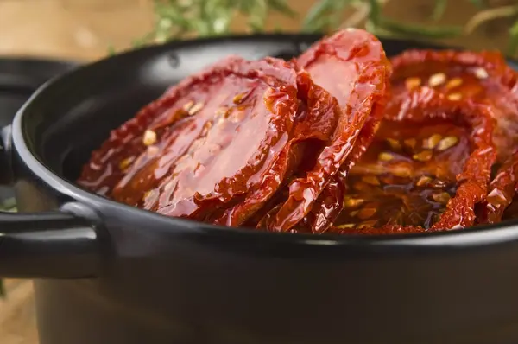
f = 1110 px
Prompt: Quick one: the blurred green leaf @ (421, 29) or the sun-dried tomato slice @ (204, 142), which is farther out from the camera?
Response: blurred green leaf

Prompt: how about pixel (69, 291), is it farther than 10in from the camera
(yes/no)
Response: No

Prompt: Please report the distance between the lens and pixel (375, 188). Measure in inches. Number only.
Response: 8.2

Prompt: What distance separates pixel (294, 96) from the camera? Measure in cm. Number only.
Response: 20.1

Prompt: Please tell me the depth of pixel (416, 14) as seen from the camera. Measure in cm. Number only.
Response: 38.1

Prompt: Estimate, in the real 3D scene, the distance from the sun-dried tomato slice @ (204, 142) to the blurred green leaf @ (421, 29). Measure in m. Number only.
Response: 0.120

